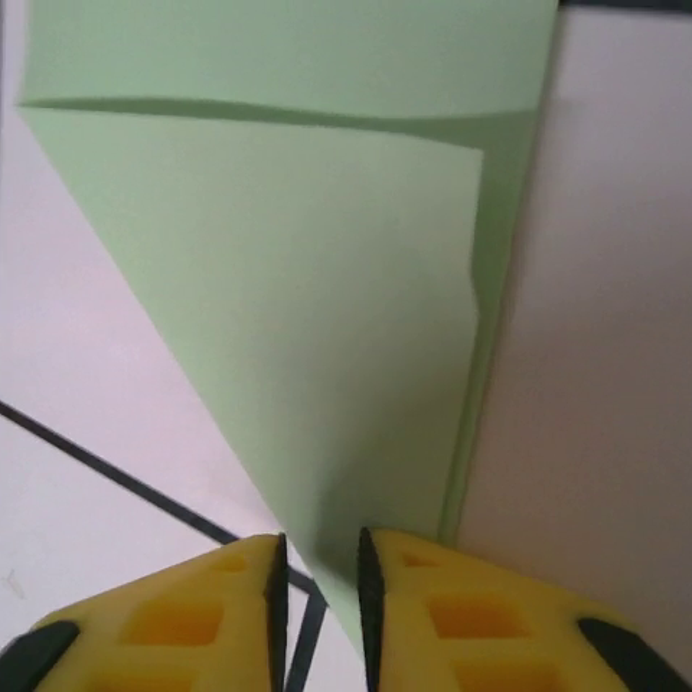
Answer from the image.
The arm's lateral step to align the jaws with the green paper located at (286, 166) is 0.006 m to the left.
The fingertips would draw even with the green paper located at (286, 166) after a forward move of 0.027 m.
